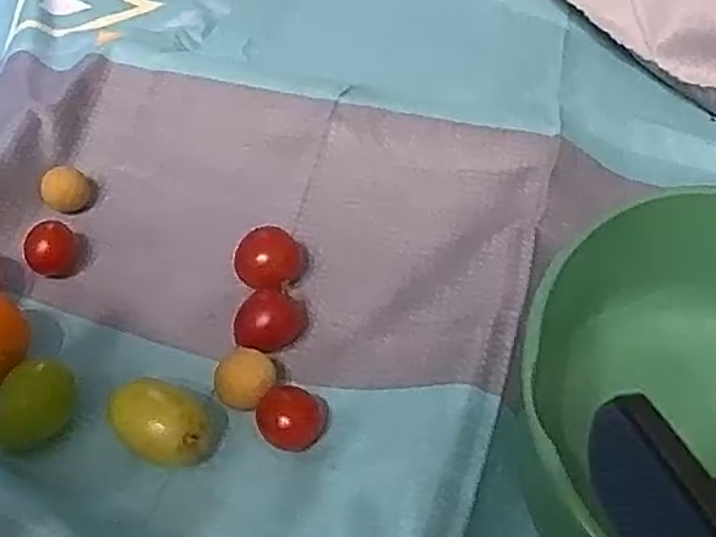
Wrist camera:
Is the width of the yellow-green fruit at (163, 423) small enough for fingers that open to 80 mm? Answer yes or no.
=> Yes
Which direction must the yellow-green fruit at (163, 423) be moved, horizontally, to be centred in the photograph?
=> right
